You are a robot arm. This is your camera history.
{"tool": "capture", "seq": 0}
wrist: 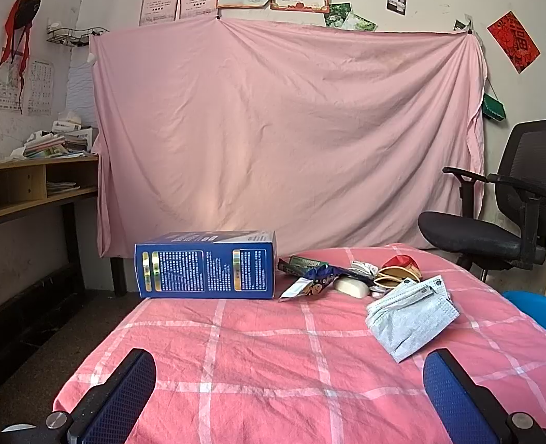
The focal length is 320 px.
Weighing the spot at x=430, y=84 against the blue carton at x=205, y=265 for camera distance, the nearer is the blue carton at x=205, y=265.
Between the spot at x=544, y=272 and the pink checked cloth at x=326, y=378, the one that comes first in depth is the pink checked cloth at x=326, y=378.
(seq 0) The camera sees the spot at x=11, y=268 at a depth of 1.00 meters.
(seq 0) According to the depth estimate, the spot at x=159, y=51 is 1.26 meters from the camera.
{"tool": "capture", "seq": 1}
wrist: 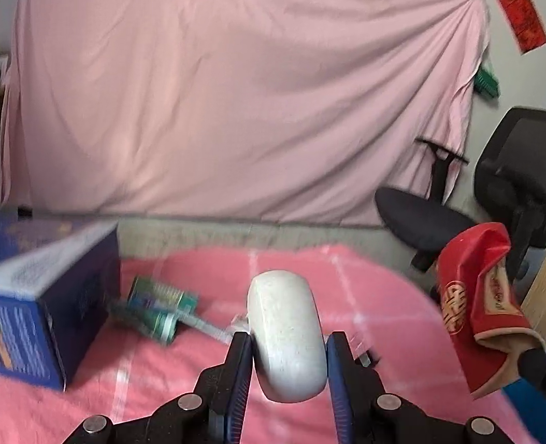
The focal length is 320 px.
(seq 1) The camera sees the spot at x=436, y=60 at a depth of 1.02 meters.
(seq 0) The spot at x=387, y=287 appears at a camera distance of 0.38 meters.
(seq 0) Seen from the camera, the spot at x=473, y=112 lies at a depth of 1.22 meters.
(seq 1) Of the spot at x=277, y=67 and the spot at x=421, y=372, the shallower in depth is the spot at x=421, y=372.
